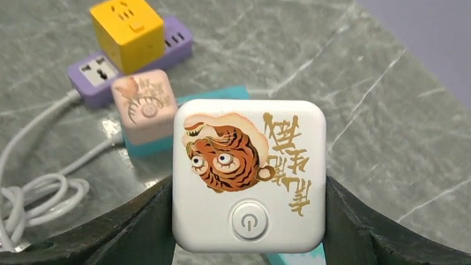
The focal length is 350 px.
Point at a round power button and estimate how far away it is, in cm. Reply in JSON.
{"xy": [250, 221], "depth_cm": 12.2}
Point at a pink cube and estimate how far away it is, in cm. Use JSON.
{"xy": [144, 97], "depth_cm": 34.3}
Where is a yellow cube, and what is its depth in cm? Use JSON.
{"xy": [128, 26], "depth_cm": 37.6}
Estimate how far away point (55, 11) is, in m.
0.47
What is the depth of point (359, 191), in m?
0.46
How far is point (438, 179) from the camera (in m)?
0.49
